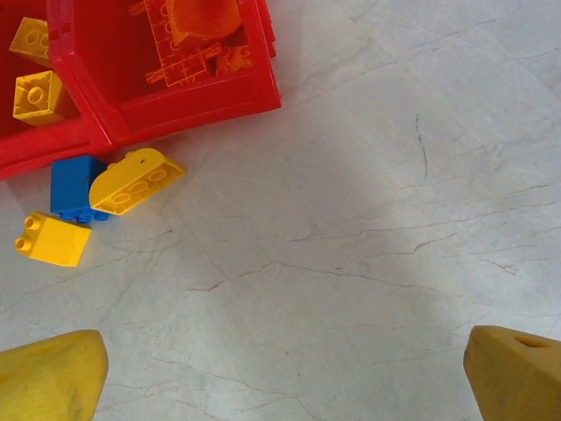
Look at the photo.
Say how far the spot at pixel x=346, y=176 is from the spot at pixel x=212, y=397. In centimetres, please. Answer in JSON. -> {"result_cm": 17.3}
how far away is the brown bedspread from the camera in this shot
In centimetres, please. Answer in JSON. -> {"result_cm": null}
Depth estimate for the spot at pixel x=504, y=49, please. In centimetres, please. Answer in JSON. -> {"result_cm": 24.0}
Where in the image can you see a blue lego? Answer in JSON. -> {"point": [73, 187]}
What's the depth of the sloped yellow lego in this frame in centimetres? Answer in JSON. -> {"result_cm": 24.9}
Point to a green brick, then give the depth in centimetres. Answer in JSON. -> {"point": null, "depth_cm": null}
